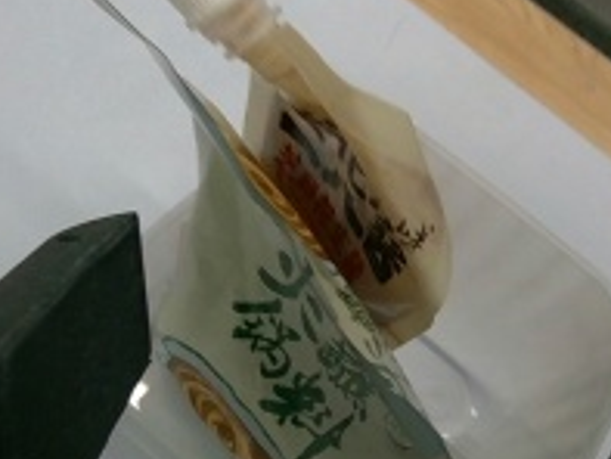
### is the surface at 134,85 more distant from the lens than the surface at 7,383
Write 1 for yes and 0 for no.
1

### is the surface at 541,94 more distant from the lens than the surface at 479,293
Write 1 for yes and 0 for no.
1

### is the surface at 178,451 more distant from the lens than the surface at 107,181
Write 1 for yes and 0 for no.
0

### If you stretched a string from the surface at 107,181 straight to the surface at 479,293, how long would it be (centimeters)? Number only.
16.0

